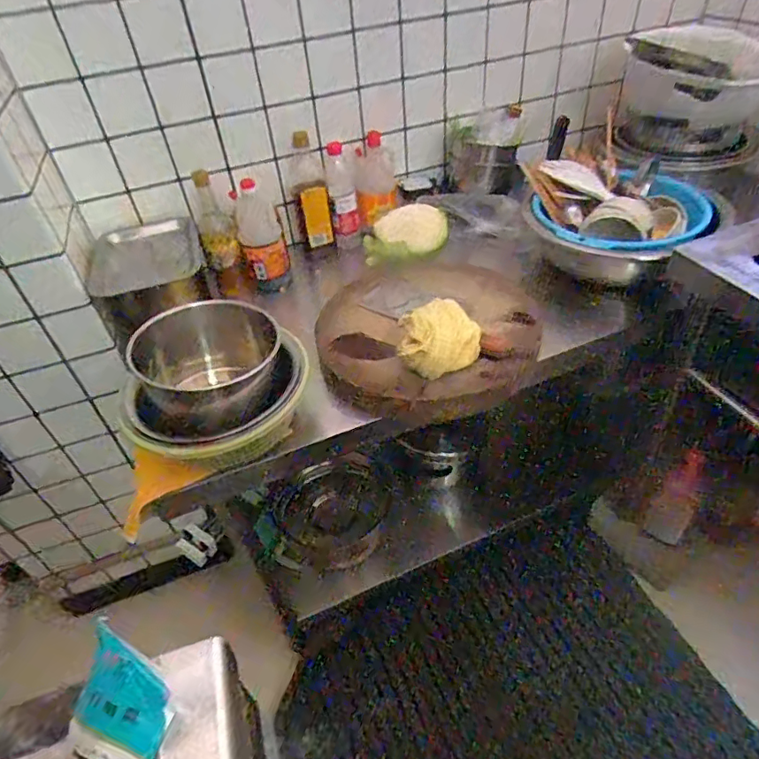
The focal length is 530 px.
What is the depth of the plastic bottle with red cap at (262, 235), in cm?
105.0
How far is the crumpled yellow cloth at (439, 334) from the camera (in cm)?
80.0
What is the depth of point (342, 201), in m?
1.123
